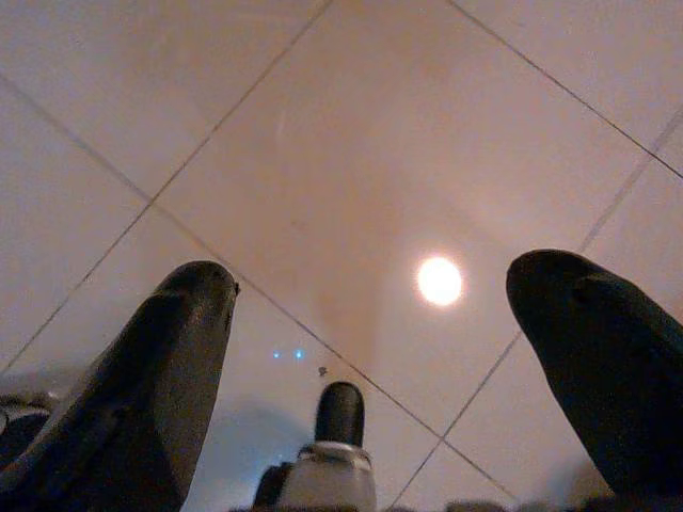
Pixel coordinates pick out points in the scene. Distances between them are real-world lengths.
The distance separating pixel (464, 37) and pixel (450, 218) is roughly 30 centimetres.
The distance between the lens and pixel (464, 37) is 70 centimetres.
The estimated depth of pixel (450, 218) from the camera is 67 centimetres.
Taking depth into account, pixel (538, 156) and pixel (303, 348) are 48 centimetres apart.
